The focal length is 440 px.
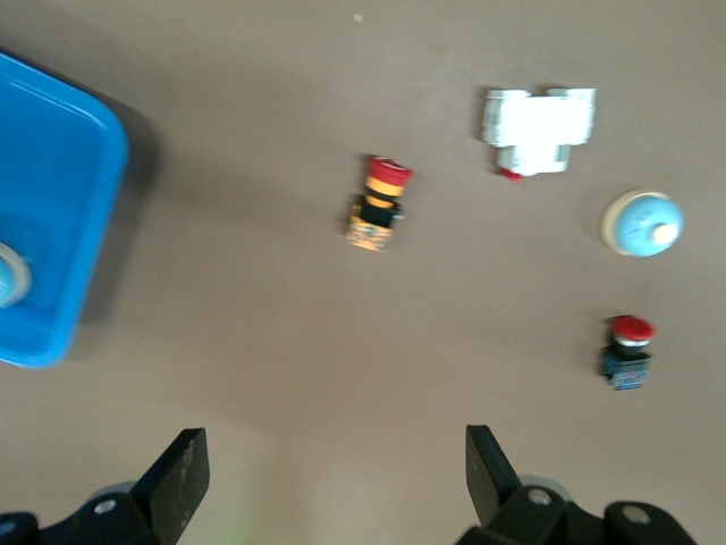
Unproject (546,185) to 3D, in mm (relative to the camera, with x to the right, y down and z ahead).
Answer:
(170, -83, 411)

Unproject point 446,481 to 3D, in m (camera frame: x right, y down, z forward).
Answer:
(0.103, 0.266, 0.559)

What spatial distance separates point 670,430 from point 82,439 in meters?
0.710

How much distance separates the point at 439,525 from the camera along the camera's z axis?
1.939 ft

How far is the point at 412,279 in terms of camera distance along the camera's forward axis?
0.440m

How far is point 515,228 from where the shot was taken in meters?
0.427

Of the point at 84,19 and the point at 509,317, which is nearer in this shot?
the point at 84,19

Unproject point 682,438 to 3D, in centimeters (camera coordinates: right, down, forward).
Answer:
(40.8, 21.2, 56.1)

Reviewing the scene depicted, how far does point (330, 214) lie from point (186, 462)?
0.974 ft

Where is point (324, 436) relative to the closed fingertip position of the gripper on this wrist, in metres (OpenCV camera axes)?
(-0.037, 0.130, 0.349)

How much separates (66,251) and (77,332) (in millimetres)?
88

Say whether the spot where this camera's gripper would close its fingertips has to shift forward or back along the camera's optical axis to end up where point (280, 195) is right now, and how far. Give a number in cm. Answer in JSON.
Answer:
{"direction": "forward", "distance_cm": 23.2}

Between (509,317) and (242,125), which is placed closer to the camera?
(242,125)

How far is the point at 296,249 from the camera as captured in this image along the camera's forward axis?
41.7 centimetres

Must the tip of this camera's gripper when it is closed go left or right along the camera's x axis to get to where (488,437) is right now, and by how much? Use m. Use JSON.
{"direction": "right", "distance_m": 0.049}

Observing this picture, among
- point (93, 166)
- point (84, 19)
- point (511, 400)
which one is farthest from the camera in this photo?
point (511, 400)

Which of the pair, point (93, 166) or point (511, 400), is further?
point (511, 400)

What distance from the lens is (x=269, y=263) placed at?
16.57 inches

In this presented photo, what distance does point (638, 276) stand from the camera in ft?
1.505

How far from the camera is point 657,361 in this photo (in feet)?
1.661

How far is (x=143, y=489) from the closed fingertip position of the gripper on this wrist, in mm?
69

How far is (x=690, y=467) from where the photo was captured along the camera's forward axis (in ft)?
1.910

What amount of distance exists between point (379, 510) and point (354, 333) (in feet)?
0.894

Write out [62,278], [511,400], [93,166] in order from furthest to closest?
1. [511,400]
2. [62,278]
3. [93,166]

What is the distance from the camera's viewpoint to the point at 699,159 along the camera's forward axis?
1.355ft

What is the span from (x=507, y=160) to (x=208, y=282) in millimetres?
297

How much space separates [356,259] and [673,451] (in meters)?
0.499
